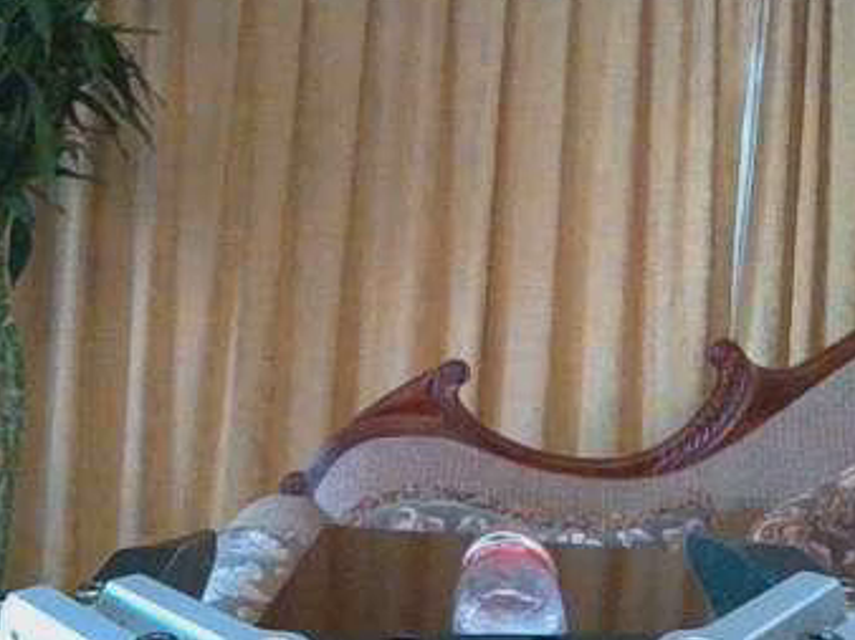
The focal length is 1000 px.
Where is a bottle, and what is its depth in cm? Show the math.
Position in the image: (509, 595)
Endpoints: (459, 583), (557, 583)
Apparent span = 557 − 459 = 98 px
Actual span ≈ 5.9 cm
Depth = focal length × actual span / apparent span = 1000 × 5.9 / 98 = 60.2 cm
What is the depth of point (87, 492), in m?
2.63
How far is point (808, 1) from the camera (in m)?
2.55
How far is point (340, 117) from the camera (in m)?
2.61
